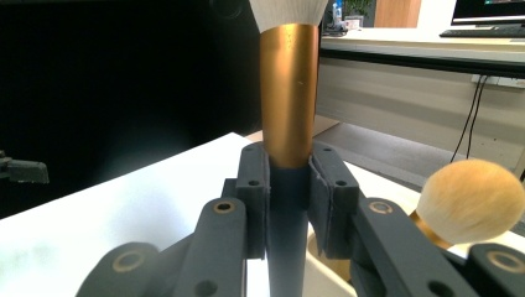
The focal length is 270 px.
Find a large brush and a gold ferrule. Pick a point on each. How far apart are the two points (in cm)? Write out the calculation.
Large brush: at (286, 17), depth ≈ 7.6 cm
Gold ferrule: at (290, 40), depth ≈ 7.4 cm
Difference across the image ≈ 0.7 cm
Depth difference = 7.6 − 7.4 = 0.2 cm
Straight-line distance = √(difference across the image² + depth difference²) = √(0.7² + 0.2²) = 0.7 cm
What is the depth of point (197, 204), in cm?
41.6
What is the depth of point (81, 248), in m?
0.36
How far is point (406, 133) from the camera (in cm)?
140.1
